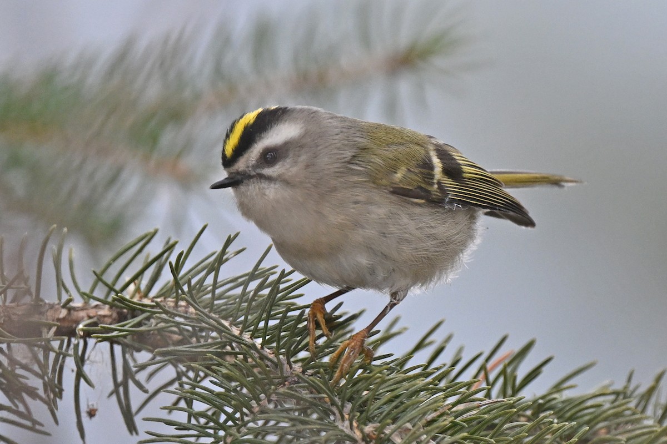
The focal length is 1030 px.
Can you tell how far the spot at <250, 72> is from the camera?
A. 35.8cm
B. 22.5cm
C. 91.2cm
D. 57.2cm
B
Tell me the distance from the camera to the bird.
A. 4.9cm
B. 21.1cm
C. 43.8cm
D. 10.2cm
B
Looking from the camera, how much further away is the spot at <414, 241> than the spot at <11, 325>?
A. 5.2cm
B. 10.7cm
A
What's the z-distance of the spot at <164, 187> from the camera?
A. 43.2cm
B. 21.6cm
B
